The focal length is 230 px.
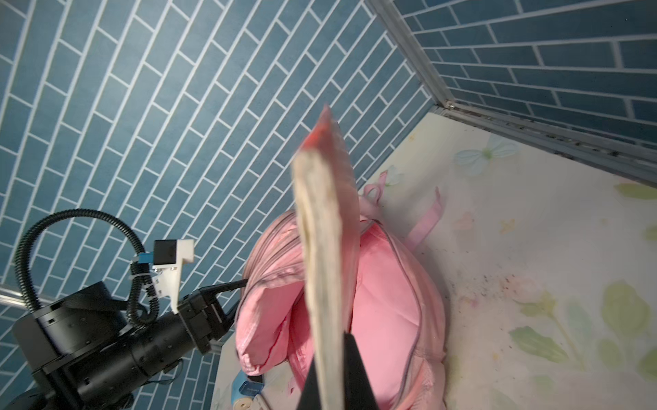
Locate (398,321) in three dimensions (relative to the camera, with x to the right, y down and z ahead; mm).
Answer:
(109, 165, 375)

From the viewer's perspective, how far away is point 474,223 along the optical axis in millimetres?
394

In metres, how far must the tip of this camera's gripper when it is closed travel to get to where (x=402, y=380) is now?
0.271

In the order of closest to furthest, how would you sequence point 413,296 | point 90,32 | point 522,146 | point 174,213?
point 413,296, point 522,146, point 90,32, point 174,213

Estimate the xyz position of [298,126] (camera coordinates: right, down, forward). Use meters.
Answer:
(-0.092, -0.220, 0.632)

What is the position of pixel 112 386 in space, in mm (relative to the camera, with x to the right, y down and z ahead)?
(-247, 182, 258)

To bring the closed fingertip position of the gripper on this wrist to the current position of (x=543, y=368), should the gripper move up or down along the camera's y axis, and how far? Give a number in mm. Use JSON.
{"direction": "down", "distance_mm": 109}

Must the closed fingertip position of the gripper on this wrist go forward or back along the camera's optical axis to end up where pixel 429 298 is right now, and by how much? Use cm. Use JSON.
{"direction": "forward", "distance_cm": 23.2}

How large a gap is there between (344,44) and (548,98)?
1.388 feet

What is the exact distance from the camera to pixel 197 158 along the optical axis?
0.618 metres

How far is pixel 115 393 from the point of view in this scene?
10.30 inches

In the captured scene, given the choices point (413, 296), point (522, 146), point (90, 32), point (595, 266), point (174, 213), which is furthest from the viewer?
point (174, 213)

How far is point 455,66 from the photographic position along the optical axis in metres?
0.517

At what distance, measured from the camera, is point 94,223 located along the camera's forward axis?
0.638 metres

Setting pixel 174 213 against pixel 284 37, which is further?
pixel 174 213

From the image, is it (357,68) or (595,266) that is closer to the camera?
(595,266)

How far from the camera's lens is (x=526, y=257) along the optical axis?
0.316m

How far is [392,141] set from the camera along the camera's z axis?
70.0 centimetres

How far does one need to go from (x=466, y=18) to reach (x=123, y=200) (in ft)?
2.891

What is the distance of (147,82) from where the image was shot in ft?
1.695

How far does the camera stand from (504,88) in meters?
0.448

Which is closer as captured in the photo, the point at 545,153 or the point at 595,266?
the point at 595,266

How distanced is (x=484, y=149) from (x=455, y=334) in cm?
32.9

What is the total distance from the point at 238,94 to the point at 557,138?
643 millimetres

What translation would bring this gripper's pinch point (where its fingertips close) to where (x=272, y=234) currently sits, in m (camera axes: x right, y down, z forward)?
(-0.093, -0.018, 0.268)

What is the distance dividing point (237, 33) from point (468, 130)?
54.7 cm

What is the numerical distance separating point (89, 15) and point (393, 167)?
28.08 inches
